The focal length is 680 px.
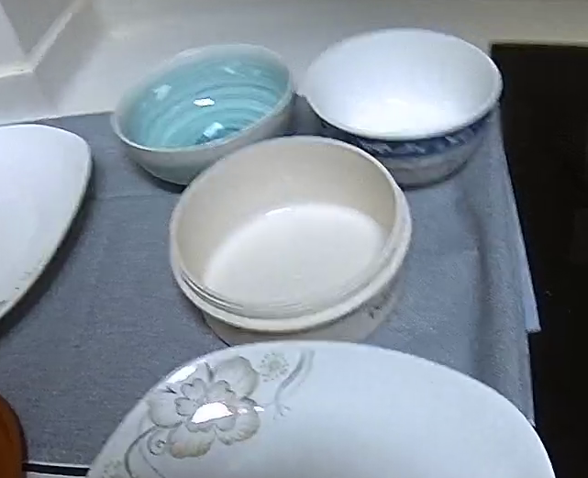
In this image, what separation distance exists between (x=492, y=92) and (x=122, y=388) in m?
0.27

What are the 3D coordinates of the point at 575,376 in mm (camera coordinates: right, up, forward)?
(138, -64, 311)

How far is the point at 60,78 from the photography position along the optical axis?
57.3 cm

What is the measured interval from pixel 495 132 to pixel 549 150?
3.7 centimetres

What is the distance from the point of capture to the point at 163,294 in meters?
0.40

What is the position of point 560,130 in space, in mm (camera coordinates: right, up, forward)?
(179, 77, 437)

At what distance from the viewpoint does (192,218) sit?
374 millimetres

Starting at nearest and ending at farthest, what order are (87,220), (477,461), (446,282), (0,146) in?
(477,461) → (446,282) → (87,220) → (0,146)

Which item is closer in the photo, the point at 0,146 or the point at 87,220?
the point at 87,220

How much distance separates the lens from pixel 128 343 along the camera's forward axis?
37.9 cm

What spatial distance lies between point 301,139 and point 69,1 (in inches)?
13.56

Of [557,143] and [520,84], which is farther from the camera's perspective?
[520,84]

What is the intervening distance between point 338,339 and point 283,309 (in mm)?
36

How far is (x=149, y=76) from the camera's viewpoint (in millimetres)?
477

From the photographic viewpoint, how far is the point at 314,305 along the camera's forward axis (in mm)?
316

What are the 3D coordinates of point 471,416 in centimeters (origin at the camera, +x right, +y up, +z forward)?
(7.8, -7.6, 28.5)

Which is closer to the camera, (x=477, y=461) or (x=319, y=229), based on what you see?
(x=477, y=461)

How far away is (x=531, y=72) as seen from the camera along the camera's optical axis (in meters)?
0.49

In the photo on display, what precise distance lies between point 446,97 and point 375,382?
20.3cm

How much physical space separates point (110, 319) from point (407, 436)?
0.19 meters

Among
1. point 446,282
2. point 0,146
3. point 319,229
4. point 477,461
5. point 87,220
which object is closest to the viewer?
point 477,461

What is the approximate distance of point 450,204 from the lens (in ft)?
1.32

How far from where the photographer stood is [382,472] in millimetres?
287
